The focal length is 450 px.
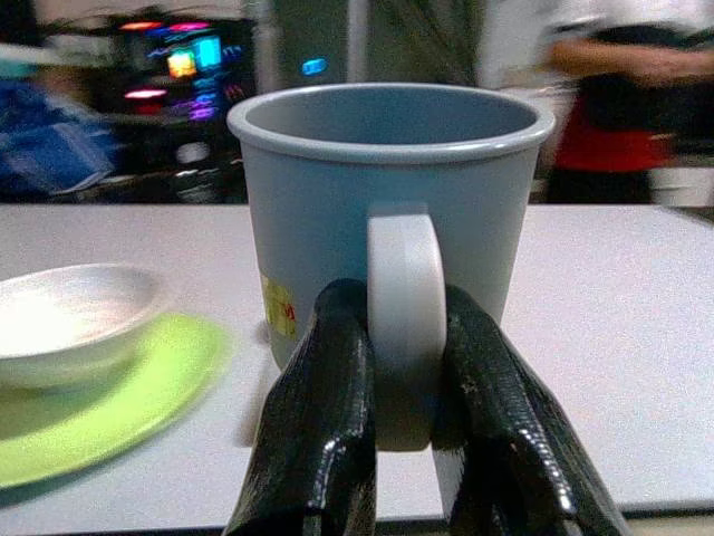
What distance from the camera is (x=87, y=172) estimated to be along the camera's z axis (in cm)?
95.9

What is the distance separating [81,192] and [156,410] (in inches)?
32.33

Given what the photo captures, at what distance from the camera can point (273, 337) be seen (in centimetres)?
13.9

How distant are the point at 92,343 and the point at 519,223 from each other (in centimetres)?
30.4

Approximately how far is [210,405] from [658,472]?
297 mm

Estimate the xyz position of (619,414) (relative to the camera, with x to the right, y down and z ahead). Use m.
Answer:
(0.187, 0.108, 0.321)

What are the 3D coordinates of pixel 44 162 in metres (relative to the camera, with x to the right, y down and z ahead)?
(-0.655, -0.210, 0.932)

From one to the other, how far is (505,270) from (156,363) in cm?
31.8

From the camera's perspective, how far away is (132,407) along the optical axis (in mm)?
314

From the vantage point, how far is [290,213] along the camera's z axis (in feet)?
0.347

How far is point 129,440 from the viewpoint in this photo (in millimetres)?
288

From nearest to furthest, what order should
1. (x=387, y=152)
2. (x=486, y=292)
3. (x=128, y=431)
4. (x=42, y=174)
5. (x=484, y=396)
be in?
1. (x=484, y=396)
2. (x=387, y=152)
3. (x=486, y=292)
4. (x=128, y=431)
5. (x=42, y=174)

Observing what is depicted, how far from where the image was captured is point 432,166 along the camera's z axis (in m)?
0.088

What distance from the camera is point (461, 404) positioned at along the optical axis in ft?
0.205

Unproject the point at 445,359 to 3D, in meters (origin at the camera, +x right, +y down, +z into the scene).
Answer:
(0.014, 0.015, 0.070)

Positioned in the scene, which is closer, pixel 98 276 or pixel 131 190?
pixel 98 276

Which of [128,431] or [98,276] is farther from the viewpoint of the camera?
[98,276]

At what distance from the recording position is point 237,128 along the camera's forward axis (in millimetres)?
109

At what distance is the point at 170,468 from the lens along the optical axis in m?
0.277

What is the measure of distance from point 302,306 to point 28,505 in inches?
9.87

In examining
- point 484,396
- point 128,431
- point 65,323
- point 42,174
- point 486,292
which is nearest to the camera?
point 484,396

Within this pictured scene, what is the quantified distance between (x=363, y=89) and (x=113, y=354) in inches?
11.35

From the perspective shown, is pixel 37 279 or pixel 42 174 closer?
pixel 37 279
